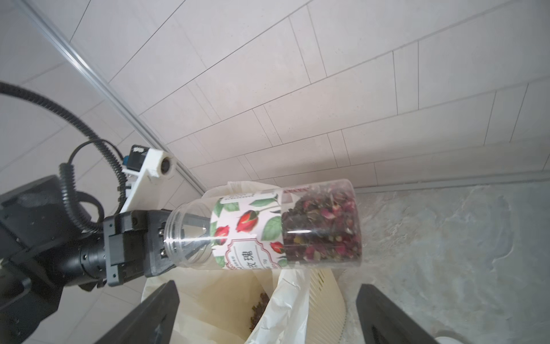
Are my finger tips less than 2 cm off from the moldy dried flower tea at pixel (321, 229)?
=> no
